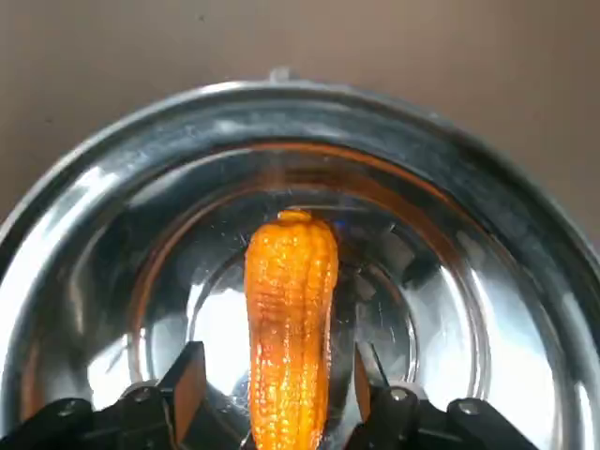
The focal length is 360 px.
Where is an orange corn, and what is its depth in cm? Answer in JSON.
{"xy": [292, 250], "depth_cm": 17.6}
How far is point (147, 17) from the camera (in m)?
0.27
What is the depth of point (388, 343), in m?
0.21
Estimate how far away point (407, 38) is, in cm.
25.4
